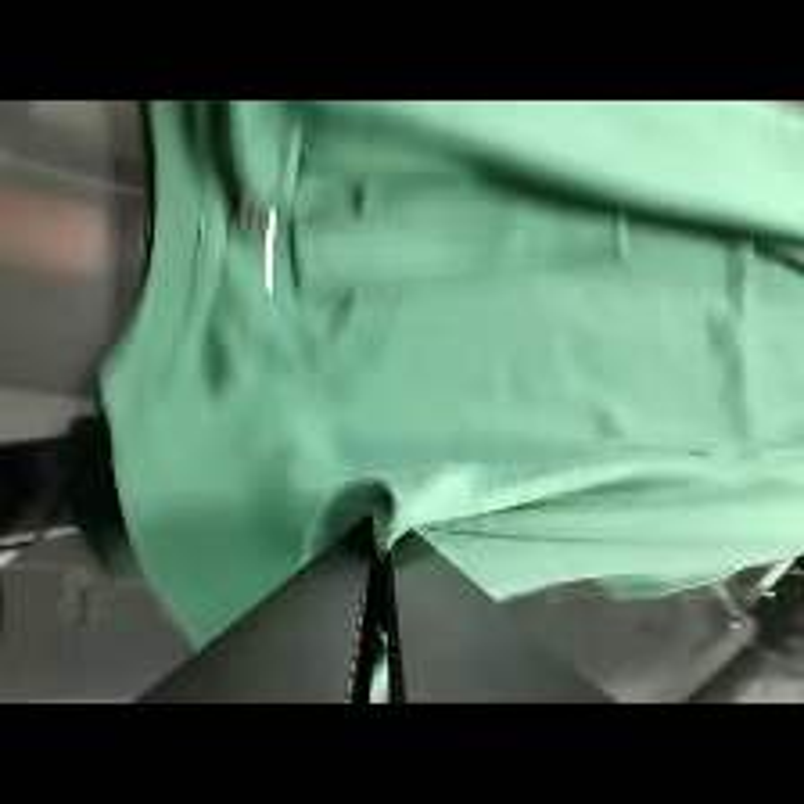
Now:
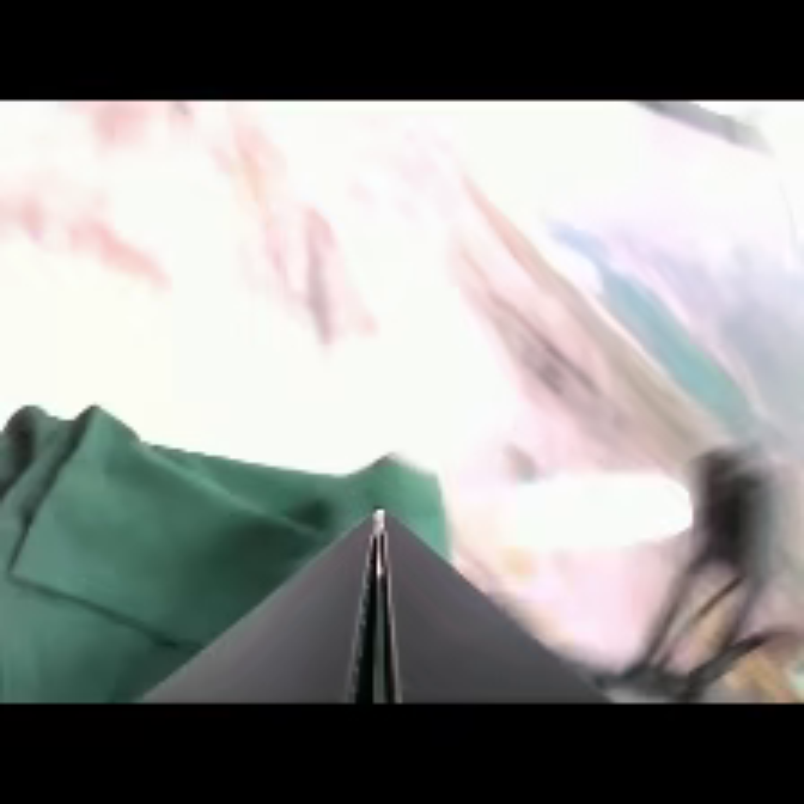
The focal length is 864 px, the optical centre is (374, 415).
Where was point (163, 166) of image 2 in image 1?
out of view
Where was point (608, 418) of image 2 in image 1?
out of view
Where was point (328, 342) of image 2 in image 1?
out of view
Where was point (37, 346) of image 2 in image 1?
out of view
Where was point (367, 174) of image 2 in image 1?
out of view
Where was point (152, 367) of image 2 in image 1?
out of view
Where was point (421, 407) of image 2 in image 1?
out of view
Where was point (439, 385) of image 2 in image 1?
out of view
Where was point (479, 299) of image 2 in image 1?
out of view
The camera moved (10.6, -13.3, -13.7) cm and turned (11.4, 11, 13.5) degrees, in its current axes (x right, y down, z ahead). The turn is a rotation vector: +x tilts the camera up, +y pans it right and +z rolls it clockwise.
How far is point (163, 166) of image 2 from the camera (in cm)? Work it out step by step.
In image 1: out of view, so can't triangulate
Depth by eye ≈ 61.8 cm
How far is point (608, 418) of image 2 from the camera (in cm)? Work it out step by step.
In image 1: out of view, so can't triangulate
Depth by eye ≈ 84.2 cm
